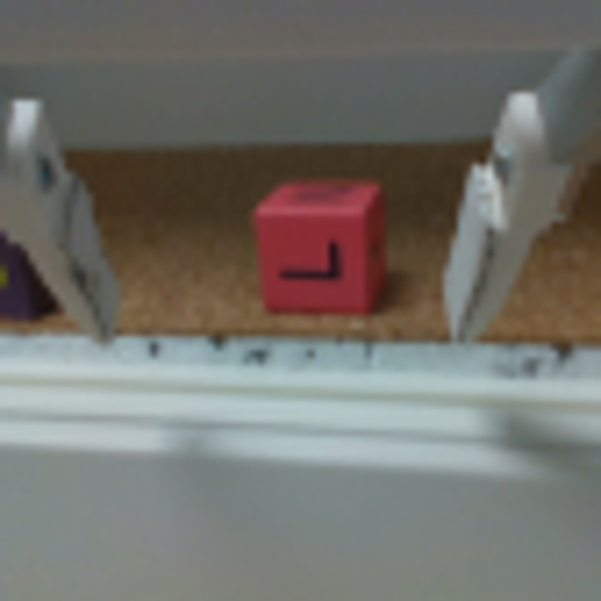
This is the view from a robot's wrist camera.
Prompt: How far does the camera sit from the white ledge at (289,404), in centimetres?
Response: About 21.6 cm.

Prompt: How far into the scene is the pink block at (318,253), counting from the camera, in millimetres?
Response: About 236 mm.

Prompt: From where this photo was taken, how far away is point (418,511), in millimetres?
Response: About 182 mm.

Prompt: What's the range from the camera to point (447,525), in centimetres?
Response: About 18.0 cm.

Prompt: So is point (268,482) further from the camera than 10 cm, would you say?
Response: Yes.

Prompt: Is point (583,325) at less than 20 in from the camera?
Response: Yes.

